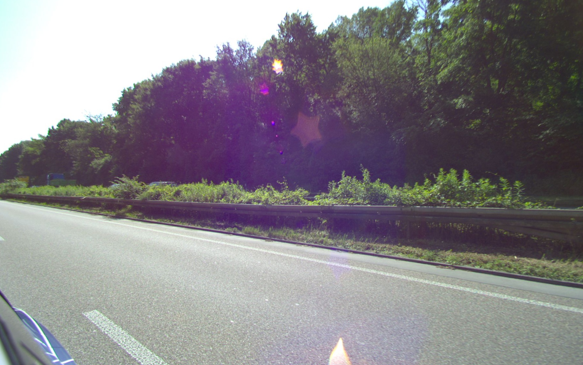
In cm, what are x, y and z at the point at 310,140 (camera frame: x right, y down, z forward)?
(186, -411, 3059)

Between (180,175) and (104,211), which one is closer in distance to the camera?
(104,211)

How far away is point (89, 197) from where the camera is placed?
63.5ft

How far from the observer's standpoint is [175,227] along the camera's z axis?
10.9m

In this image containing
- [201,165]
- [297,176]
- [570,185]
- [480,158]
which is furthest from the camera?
[201,165]

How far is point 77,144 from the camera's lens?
251ft

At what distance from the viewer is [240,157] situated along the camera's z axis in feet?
116

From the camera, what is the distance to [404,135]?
21.4 metres

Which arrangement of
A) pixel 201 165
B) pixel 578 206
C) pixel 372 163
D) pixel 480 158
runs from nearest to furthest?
pixel 578 206 < pixel 480 158 < pixel 372 163 < pixel 201 165

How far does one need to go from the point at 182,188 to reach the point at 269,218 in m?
6.26

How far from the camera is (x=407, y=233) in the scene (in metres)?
6.99

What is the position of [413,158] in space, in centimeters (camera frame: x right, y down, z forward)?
(900, -175, 2290)

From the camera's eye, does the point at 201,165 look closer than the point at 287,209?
No

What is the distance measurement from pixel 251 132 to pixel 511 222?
32103 mm

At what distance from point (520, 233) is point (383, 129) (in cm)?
2011

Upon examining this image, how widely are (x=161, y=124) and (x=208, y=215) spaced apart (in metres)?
35.0

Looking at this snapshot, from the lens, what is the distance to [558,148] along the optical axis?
1793 cm

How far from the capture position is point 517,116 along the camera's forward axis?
22527mm

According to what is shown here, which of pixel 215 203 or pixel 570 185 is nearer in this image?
pixel 215 203

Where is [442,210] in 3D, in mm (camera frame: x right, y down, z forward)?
(3025, 542, 6222)

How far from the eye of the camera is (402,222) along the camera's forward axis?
7.19 m

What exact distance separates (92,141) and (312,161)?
7245 cm

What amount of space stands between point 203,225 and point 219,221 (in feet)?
1.73
